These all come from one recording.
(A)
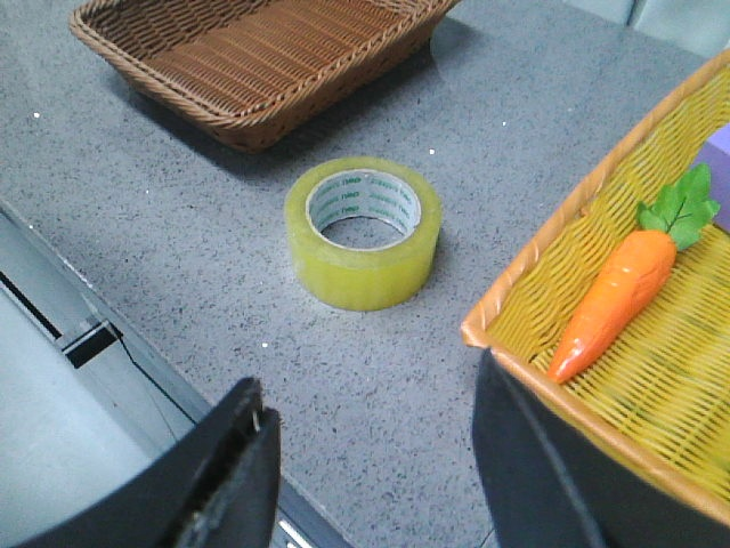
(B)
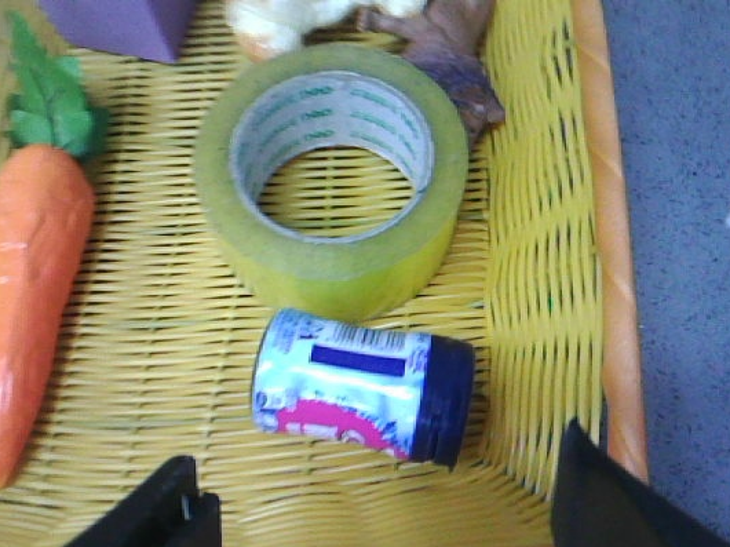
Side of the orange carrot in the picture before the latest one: right.
